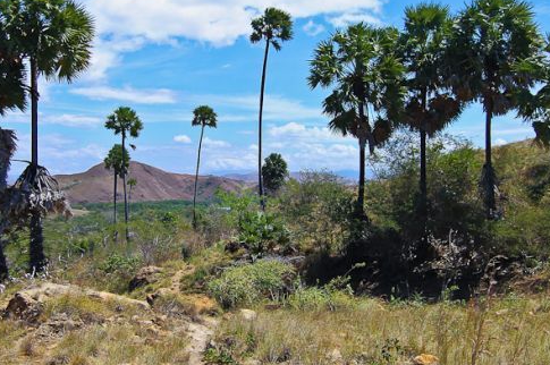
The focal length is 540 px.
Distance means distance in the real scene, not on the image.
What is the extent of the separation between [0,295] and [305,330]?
8.89 metres

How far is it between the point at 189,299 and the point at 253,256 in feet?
19.3

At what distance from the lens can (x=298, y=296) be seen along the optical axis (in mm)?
14588

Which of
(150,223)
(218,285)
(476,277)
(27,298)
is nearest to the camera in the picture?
(27,298)

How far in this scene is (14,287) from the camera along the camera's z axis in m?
15.6

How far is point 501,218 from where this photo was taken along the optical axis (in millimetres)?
21388

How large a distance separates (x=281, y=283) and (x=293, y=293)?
2.56 ft

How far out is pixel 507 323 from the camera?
7.45m

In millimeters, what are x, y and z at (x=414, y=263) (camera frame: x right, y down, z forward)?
(5983, 3484, 22809)

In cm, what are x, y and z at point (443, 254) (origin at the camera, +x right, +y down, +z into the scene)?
(428, 183, 1348)

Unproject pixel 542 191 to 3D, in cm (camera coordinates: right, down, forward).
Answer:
(1258, 41, 2504)

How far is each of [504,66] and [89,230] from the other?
4061 cm

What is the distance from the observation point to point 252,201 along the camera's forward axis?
25.8m

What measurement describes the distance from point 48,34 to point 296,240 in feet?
44.3

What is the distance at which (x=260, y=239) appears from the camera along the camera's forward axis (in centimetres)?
2375

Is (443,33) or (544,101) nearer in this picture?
(544,101)

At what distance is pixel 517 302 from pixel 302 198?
14309 mm

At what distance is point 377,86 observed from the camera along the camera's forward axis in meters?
24.3

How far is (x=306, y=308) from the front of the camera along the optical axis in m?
13.3

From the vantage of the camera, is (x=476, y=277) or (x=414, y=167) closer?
(x=476, y=277)

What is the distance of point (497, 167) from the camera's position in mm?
28214

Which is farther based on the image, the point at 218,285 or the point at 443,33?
the point at 443,33

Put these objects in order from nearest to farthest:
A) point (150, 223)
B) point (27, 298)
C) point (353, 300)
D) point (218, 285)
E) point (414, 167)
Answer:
point (27, 298) < point (353, 300) < point (218, 285) < point (414, 167) < point (150, 223)
